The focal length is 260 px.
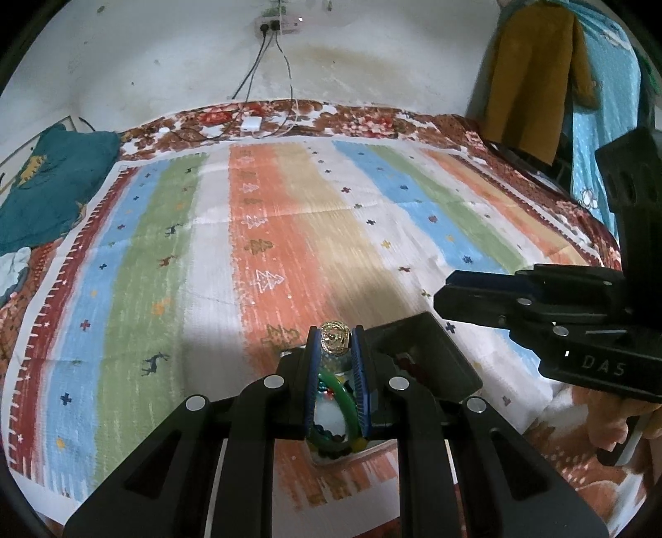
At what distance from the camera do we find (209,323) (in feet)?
0.830

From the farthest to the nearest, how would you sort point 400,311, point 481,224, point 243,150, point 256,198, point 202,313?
point 243,150, point 481,224, point 256,198, point 400,311, point 202,313

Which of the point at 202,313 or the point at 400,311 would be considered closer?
the point at 202,313

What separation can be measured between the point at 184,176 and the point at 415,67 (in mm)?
1147

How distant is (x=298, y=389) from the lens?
0.255ft

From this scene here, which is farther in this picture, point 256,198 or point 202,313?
point 256,198

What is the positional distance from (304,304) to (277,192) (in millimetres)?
281

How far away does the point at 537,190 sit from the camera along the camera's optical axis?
78.5cm

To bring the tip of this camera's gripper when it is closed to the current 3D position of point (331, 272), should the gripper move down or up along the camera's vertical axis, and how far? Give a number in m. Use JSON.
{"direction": "up", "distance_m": 0.036}

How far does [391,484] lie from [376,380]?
0.537 feet

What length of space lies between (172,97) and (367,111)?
0.857 metres

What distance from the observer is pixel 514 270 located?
393 millimetres

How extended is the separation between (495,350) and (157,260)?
47.5 cm

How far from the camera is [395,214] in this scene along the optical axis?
46.1cm

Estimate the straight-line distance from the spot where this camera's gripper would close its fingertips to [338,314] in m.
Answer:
0.160

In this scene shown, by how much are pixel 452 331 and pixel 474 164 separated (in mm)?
926

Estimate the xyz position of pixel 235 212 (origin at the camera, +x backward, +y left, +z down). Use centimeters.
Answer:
(-41.0, 17.4, -10.5)

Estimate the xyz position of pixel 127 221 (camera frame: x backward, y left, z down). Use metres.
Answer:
(-0.365, 0.404, -0.101)

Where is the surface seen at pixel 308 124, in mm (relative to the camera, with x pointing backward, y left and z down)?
(-819, 101, -549)

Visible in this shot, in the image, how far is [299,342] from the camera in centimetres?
25.6

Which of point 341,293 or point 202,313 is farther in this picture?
point 341,293

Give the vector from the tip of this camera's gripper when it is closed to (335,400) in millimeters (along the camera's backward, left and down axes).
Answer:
(-81, 0, 81)

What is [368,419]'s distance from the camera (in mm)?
67

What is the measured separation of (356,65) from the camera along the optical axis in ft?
2.776

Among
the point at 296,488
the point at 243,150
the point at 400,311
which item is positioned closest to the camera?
the point at 296,488

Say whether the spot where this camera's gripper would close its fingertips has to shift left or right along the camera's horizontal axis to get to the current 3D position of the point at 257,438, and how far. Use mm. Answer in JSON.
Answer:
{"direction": "left", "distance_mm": 20}

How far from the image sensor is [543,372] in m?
0.071
